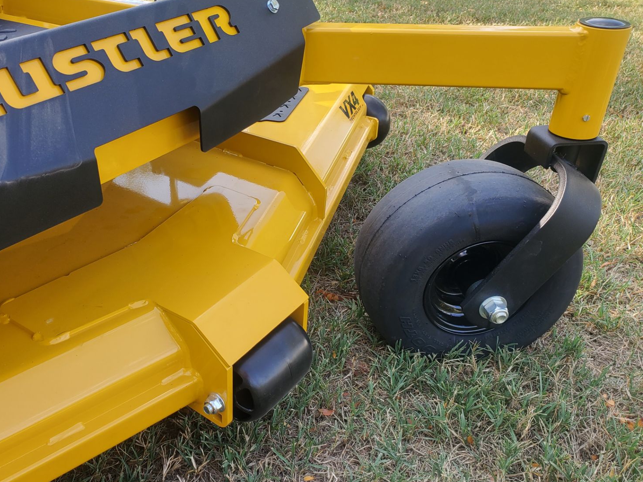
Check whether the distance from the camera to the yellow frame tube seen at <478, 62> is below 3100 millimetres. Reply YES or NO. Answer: YES
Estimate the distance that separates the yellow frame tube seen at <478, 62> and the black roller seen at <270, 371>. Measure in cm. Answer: About 51.8 centimetres.
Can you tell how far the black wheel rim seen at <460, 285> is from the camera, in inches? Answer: About 57.8 inches from the camera.
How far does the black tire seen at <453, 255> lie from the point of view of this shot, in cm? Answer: Somewhere near 135.1 centimetres.
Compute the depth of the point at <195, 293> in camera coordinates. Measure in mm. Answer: I'd say 1220 millimetres.
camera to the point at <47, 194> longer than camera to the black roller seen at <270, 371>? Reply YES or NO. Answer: NO
